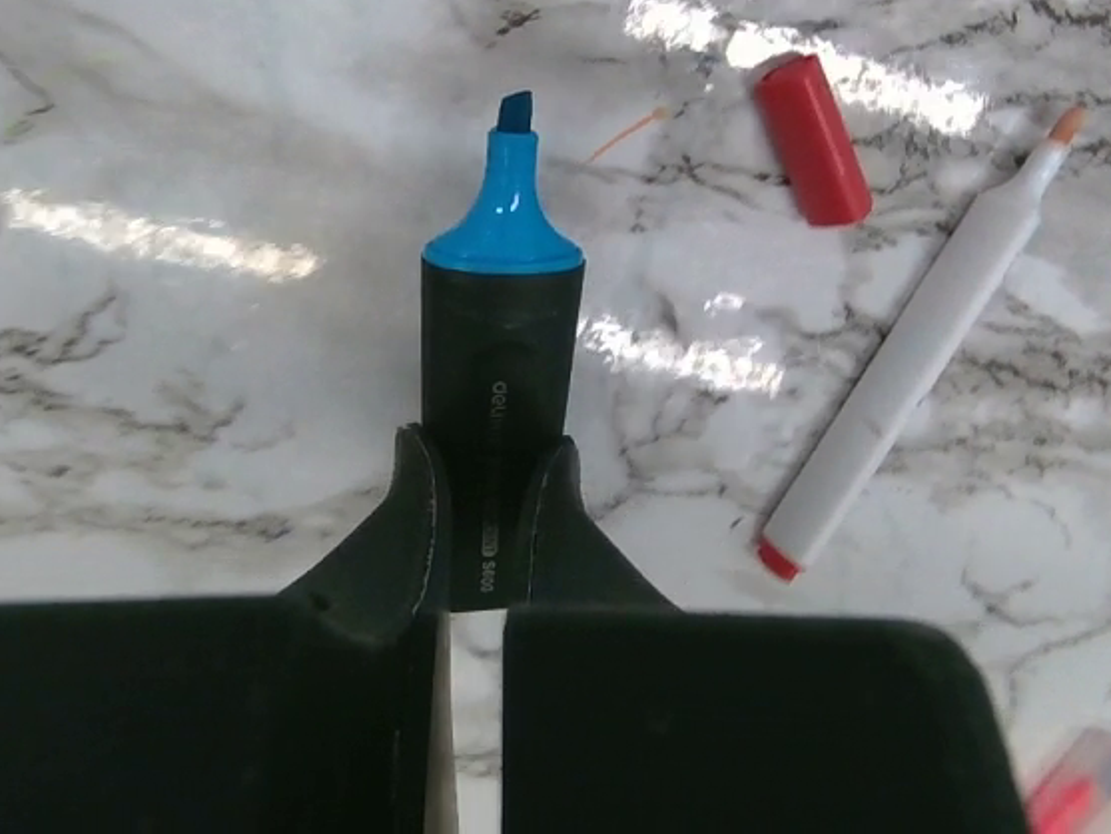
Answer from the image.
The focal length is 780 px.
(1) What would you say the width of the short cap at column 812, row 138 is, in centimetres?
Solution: 1.3 cm
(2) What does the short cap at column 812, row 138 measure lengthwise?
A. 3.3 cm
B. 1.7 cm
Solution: A
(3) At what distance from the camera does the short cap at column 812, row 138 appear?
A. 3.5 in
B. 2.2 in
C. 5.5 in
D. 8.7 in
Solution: C
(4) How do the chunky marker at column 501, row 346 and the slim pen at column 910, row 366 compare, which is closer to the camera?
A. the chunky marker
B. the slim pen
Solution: A
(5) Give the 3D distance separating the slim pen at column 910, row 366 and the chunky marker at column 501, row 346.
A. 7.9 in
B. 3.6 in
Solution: B
